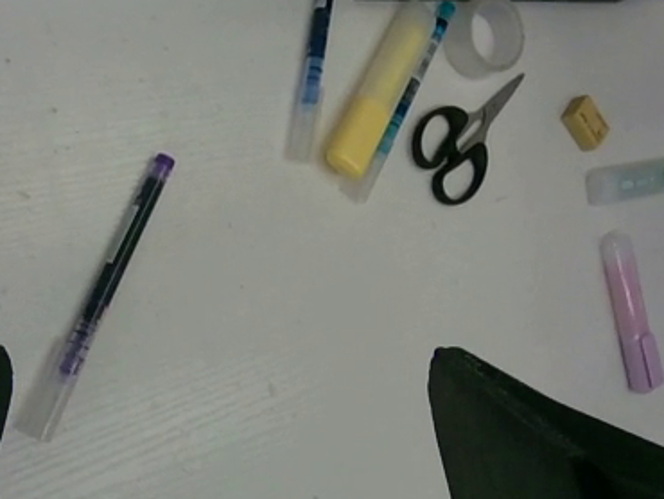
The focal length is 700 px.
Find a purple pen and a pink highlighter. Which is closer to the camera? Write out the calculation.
Purple pen: at (74, 347), depth ~ 31.1 cm
Pink highlighter: at (637, 341), depth ~ 49.9 cm
Compare the depths: 31.1 < 49.9
Answer: purple pen
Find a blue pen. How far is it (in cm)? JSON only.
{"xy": [305, 113], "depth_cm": 37.1}
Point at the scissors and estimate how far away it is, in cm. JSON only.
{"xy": [474, 126], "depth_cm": 43.4}
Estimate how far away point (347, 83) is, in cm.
38.8
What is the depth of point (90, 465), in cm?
31.7
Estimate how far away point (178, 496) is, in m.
0.338
